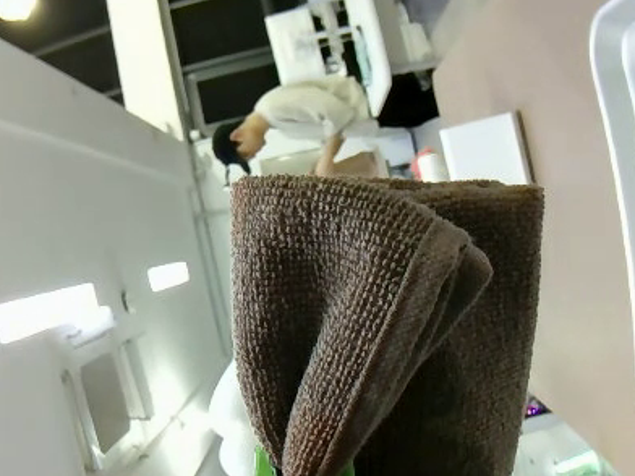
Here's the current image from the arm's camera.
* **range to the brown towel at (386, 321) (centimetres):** 11.6
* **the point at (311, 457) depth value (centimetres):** 11.5
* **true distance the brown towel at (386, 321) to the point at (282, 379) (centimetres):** 3.0
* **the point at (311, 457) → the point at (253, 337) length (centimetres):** 3.1
